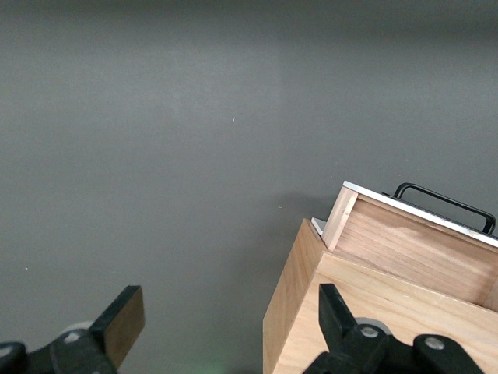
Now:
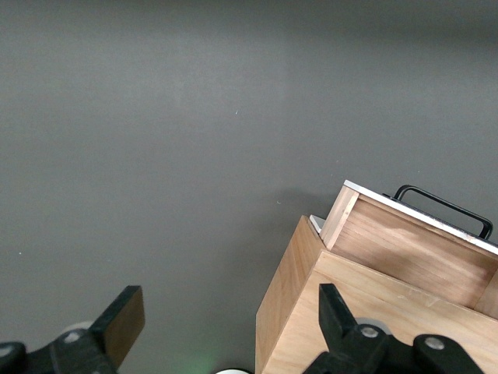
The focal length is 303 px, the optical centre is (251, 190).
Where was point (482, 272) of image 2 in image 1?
[488, 267]
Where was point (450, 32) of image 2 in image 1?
[442, 30]
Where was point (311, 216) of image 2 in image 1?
[313, 218]
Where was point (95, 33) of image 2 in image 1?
[92, 50]
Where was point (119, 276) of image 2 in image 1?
[125, 288]
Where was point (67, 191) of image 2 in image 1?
[70, 204]
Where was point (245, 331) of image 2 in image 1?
[252, 338]
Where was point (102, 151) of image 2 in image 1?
[103, 164]
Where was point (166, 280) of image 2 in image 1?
[171, 289]
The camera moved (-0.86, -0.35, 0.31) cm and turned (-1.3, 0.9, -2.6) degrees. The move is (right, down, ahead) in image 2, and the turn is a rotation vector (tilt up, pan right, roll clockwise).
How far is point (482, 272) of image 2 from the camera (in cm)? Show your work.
In image 1: (488, 267)
Lens distortion: small
With the camera's turn undone = (488, 267) rotated by (1.3, -0.9, 2.6) degrees = (476, 269)
Parallax in x = 476 - 482 = -6 px, too small to triangulate
Depth ≈ 51.9 cm
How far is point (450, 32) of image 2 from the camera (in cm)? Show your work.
In image 1: (442, 30)
Lens distortion: small
With the camera's turn undone = (442, 30) rotated by (1.3, -0.9, 2.6) degrees = (445, 32)
Parallax in x = 445 - 450 = -5 px, too small to triangulate
Depth ≈ 57.1 cm
